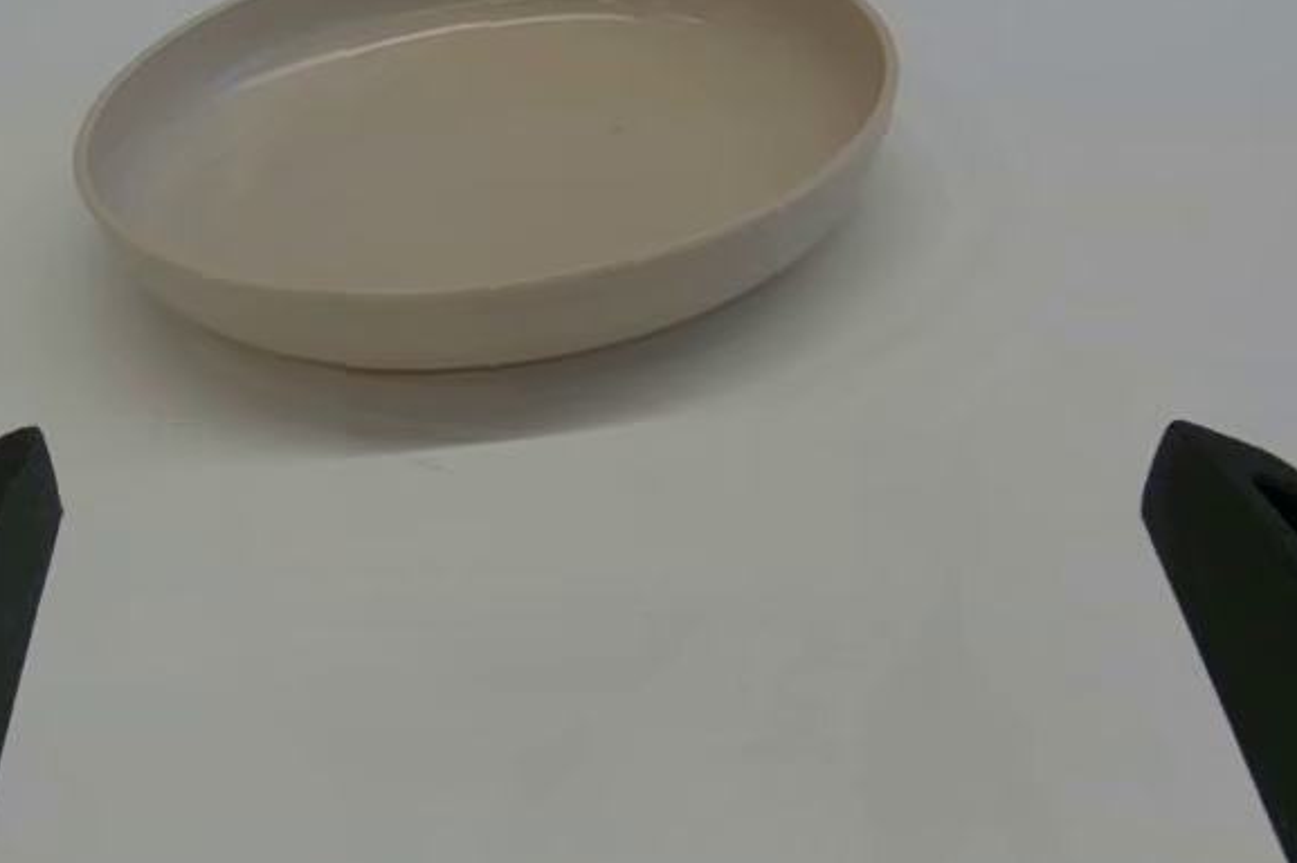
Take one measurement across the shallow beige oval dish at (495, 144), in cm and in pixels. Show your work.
Real size ≈ 20.3 cm
Edges: (85, 200), (890, 99)
Apparent size = √((890 - 85)² + (200 - 99)²) = 811 px
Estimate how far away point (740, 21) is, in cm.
42.7
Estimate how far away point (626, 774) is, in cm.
24.5
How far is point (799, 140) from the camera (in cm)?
38.4
